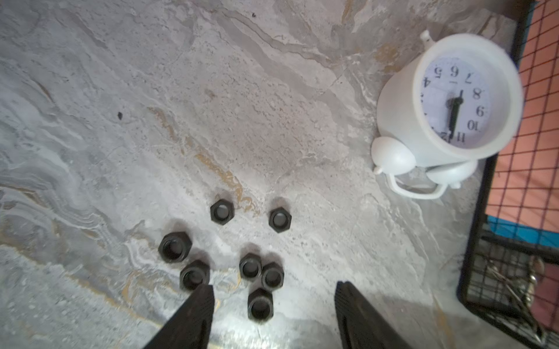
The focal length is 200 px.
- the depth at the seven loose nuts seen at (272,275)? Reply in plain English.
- From where the picture was taken, the seven loose nuts seen at (272,275) is about 0.163 meters away.
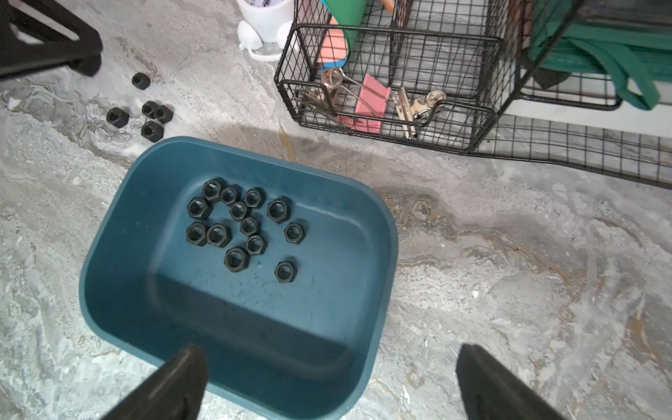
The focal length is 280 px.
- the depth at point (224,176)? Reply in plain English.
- From where the picture was taken, point (224,176) is about 0.299 meters away.
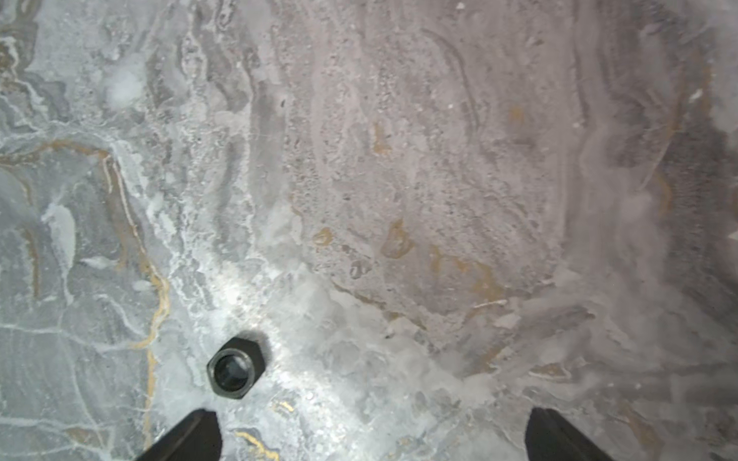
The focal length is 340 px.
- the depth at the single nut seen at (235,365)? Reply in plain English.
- From where the picture was taken, the single nut seen at (235,365) is about 0.146 meters away.
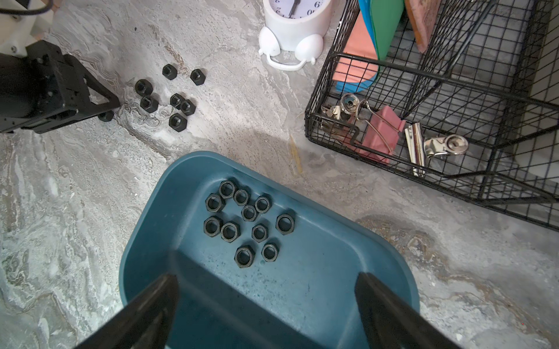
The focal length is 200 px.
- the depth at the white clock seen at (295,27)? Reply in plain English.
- From where the picture was taken, the white clock seen at (295,27) is about 0.233 meters away.
